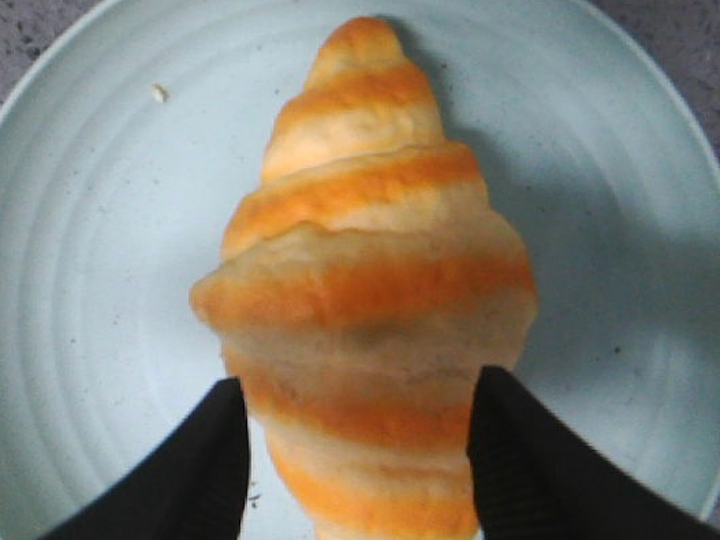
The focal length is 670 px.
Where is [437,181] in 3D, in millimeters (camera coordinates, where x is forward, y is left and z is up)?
(157, -18, 21)

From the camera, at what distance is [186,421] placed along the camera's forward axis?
0.321ft

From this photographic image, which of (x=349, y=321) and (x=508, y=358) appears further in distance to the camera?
(x=508, y=358)

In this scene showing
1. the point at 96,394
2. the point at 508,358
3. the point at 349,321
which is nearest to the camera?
the point at 349,321

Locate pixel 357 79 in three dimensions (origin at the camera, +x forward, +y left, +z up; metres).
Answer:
(0.164, 0.001, 0.047)

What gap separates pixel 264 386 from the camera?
15.8 cm

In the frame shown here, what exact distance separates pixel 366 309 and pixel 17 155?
0.10m

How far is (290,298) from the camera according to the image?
0.481 feet

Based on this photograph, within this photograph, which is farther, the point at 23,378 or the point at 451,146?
the point at 23,378

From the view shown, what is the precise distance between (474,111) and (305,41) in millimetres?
52

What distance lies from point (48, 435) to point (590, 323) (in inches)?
6.13

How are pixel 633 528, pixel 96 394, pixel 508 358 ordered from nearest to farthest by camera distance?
pixel 633 528, pixel 508 358, pixel 96 394

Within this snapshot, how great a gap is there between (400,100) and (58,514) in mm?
144

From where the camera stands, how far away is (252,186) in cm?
19.0

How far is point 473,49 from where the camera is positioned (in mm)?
183

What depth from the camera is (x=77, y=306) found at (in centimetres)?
18.9

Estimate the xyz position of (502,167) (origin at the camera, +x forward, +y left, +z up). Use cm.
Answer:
(19.1, -4.1, 2.9)

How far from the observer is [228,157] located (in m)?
0.19

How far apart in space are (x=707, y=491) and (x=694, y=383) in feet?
0.09

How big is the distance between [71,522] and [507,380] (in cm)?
6.6

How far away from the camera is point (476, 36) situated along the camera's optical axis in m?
0.18

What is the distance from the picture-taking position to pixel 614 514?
73mm

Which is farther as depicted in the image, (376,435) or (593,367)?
(593,367)
